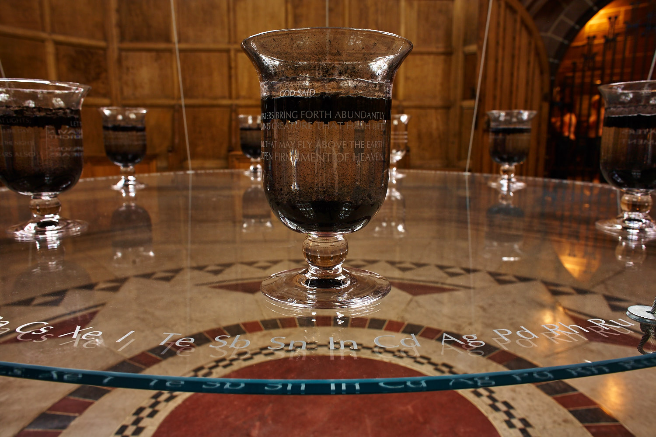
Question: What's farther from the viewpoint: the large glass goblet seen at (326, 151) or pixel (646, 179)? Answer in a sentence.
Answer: In this photo, of the large glass goblet seen at (326, 151) and pixel (646, 179), the more distant one is pixel (646, 179).

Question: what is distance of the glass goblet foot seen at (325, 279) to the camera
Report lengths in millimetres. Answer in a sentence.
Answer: The range from the camera to the glass goblet foot seen at (325, 279) is 732 mm.

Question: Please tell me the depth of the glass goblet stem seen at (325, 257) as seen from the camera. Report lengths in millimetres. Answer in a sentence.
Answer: Seen from the camera, the glass goblet stem seen at (325, 257) lies at a depth of 718 mm.

